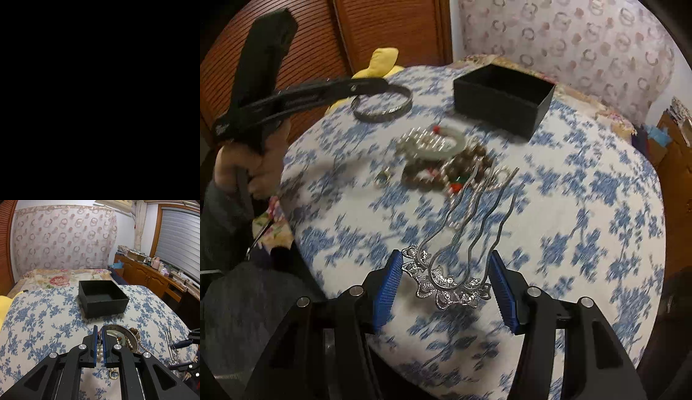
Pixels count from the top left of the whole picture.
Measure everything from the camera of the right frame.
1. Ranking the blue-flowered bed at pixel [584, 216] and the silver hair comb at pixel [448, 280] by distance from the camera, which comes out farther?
The blue-flowered bed
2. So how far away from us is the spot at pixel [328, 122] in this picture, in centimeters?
Approx. 31.3 centimeters
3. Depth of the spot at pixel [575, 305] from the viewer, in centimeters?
Approx. 6.4 centimeters
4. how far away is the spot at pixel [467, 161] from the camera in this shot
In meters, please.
Approx. 0.194 meters
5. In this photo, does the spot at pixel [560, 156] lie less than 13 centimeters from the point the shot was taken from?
No
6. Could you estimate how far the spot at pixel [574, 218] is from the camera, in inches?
Approx. 6.8 inches
